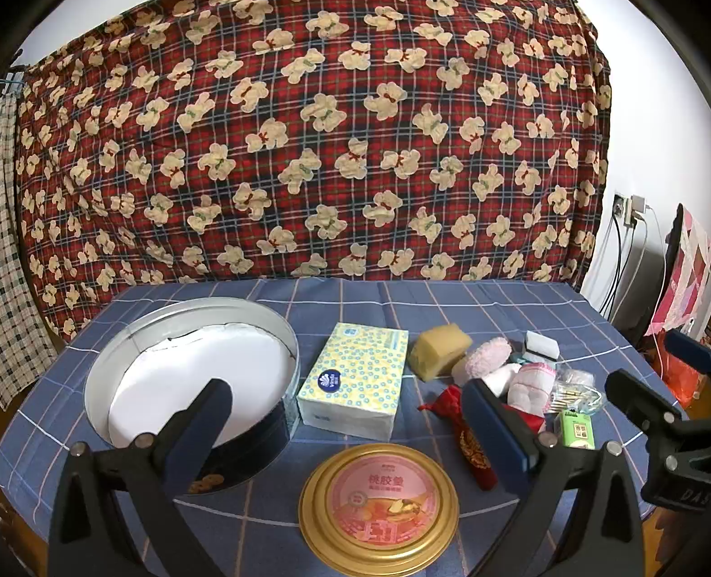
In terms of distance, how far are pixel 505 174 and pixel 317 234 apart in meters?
0.42

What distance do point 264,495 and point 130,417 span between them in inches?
7.70

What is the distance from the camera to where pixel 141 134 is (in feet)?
1.19

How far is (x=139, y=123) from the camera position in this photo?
0.35 meters

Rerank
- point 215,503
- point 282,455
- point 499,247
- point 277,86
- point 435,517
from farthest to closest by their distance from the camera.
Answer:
point 499,247 > point 277,86 > point 282,455 > point 215,503 > point 435,517

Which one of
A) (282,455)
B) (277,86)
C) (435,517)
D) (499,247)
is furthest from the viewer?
(499,247)

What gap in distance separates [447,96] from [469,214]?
0.26 meters

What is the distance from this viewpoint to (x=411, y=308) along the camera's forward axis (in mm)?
483

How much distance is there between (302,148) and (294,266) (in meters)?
0.24

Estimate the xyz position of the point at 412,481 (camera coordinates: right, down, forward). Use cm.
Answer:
(4.3, 13.8, 16.1)

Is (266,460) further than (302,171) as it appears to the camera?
No

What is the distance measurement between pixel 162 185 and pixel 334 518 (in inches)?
23.14

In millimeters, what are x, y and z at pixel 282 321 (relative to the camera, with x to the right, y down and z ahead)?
(-86, 38, 320)

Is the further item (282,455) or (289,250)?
(289,250)

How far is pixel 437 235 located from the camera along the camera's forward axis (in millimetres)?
560

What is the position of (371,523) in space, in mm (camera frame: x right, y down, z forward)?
(12, 152, 132)

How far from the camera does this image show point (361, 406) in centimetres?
22.8

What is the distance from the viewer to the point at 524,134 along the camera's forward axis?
45.4cm

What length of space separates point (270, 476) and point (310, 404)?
0.08 metres

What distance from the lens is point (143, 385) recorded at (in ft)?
0.88

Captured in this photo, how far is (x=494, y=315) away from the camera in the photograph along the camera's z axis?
0.47 meters

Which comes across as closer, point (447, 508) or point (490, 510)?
point (447, 508)

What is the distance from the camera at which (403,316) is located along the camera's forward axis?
0.46 meters
